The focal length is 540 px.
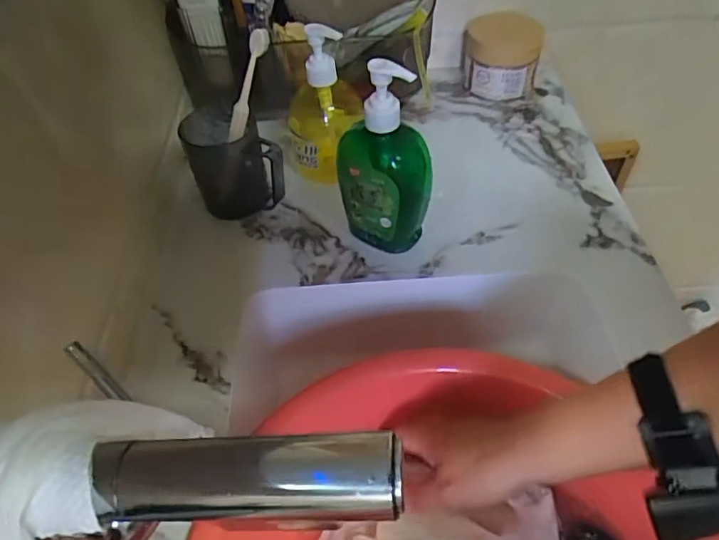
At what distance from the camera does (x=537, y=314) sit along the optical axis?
0.561 m

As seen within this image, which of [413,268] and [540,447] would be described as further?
[413,268]

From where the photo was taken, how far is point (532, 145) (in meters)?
0.659

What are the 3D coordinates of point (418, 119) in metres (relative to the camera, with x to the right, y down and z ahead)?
(0.078, -0.201, 0.724)

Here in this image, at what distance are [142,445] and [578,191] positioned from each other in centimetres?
52.8

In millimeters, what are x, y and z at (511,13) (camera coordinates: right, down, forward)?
(202, -341, 723)

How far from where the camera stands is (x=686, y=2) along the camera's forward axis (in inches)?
28.09

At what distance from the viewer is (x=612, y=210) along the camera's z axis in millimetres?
572

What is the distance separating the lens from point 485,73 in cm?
69.9

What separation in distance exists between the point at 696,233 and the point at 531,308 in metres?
0.648

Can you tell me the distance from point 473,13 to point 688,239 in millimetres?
619

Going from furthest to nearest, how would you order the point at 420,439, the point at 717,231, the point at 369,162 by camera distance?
1. the point at 717,231
2. the point at 369,162
3. the point at 420,439

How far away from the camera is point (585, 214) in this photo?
1.885ft

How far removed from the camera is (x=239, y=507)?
19.9 centimetres

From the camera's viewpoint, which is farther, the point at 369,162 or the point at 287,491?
the point at 369,162

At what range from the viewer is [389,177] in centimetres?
47.5

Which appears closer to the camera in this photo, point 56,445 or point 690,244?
point 56,445

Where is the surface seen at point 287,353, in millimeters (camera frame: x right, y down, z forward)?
(-76, 88, 569)

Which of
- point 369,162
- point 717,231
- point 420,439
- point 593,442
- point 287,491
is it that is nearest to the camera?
point 287,491

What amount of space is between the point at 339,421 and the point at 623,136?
0.680 metres

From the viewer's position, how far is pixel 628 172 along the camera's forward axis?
901mm

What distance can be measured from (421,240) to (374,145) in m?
0.121

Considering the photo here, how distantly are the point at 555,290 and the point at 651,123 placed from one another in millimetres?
457
